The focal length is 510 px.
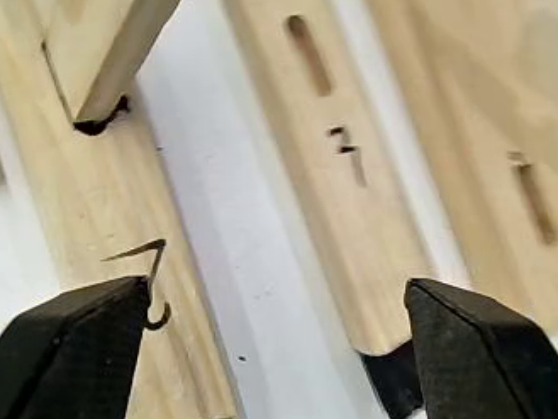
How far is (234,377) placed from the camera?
0.560 feet

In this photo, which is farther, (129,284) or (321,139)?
(321,139)

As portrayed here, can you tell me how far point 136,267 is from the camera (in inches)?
6.15

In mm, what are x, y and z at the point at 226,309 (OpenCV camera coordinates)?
(-18, 35, 175)

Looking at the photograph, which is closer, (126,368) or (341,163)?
(126,368)

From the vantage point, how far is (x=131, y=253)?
0.157m

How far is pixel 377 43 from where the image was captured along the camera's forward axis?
23.1 centimetres

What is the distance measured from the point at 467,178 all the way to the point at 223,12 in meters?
0.118

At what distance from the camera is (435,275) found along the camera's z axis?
20.6 cm

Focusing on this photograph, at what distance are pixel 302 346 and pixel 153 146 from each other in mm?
86

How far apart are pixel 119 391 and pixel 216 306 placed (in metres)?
0.088

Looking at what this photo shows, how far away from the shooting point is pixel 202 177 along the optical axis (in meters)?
0.182

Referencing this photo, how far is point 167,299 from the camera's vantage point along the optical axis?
0.155 meters

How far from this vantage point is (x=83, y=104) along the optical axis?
0.154m

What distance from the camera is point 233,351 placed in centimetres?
17.3

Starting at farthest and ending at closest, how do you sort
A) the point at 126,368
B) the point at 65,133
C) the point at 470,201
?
1. the point at 470,201
2. the point at 65,133
3. the point at 126,368

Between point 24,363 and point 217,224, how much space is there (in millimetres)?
119

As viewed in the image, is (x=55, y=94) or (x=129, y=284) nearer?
(x=129, y=284)

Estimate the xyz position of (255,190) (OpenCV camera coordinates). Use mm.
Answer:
(-9, -7, 190)

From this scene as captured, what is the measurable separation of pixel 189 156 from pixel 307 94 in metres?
0.050

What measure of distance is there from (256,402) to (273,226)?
0.063 meters

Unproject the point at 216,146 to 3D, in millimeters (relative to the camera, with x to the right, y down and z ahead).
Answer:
(-22, -22, 187)

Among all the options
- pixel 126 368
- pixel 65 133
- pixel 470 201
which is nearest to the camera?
pixel 126 368
